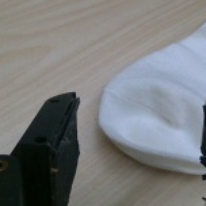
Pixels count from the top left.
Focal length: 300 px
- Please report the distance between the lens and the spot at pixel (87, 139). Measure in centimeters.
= 15.9
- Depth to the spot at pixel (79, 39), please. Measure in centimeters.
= 20.1
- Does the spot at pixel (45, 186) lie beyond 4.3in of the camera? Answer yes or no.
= no
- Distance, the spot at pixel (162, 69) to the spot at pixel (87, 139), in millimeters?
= 62
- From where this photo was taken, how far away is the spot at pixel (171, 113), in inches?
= 6.3
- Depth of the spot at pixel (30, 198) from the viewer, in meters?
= 0.076
